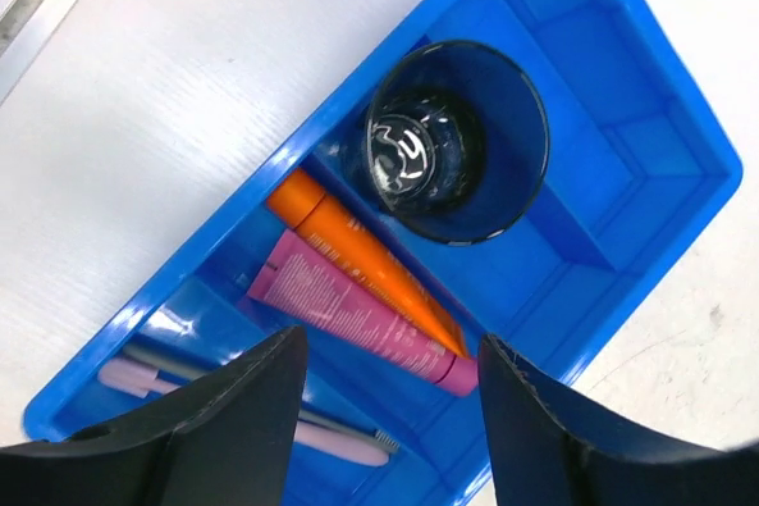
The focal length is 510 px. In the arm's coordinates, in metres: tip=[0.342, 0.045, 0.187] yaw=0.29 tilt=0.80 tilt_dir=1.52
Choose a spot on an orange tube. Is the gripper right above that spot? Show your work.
Orange tube: at (300, 201)
Where the gripper would land: (316, 275)
Offset right in the image ≈ -0.010 m
Offset up in the image ≈ 0.043 m
Image right, in the arm's axes = (cos(yaw), sin(yaw)) = (cos(0.29), sin(0.29)) = (0.958, 0.286)
Image up, in the arm's axes = (-sin(yaw), cos(yaw)) = (-0.286, 0.958)
Move = offset right × image right + offset up × image up = -0.010 × (0.958, 0.286) + 0.043 × (-0.286, 0.958) = (-0.022, 0.038) m
Goal = tip + move = (0.342, 0.045) + (-0.022, 0.038) = (0.320, 0.083) m
Length of the move = √((-0.022)² + 0.038²) = 0.044 m
Lined up (within 0.02 m)? 0.044 ≥ 0.02, so no
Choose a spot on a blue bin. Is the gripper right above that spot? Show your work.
Blue bin: at (644, 165)
Where the gripper would land: (316, 275)
Offset right in the image ≈ 0.224 m
Offset up in the image ≈ 0.070 m
Image right, in the arm's axes = (cos(yaw), sin(yaw)) = (cos(0.29), sin(0.29)) = (0.958, 0.286)
Image up, in the arm's axes = (-sin(yaw), cos(yaw)) = (-0.286, 0.958)
Move = offset right × image right + offset up × image up = 0.224 × (0.958, 0.286) + 0.070 × (-0.286, 0.958) = (0.195, 0.131) m
Goal = tip + move = (0.342, 0.045) + (0.195, 0.131) = (0.537, 0.176) m
Length of the move = √(0.195² + 0.131²) = 0.235 m
Lined up (within 0.02 m)? 0.235 ≥ 0.02, so no
